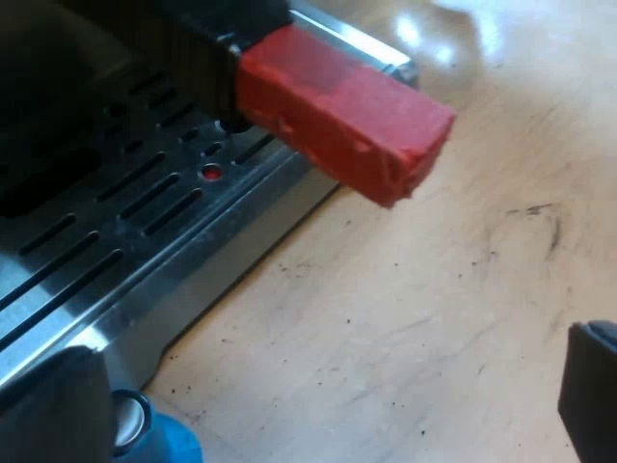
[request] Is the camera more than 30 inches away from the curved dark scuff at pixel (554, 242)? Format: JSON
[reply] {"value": false}
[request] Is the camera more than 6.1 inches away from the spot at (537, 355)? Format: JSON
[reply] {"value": true}
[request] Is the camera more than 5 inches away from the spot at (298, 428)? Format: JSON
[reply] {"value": true}
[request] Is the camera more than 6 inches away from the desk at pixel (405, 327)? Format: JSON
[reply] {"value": true}
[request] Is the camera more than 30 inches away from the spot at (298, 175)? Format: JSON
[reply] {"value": false}
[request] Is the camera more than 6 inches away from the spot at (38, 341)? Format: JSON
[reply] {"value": true}
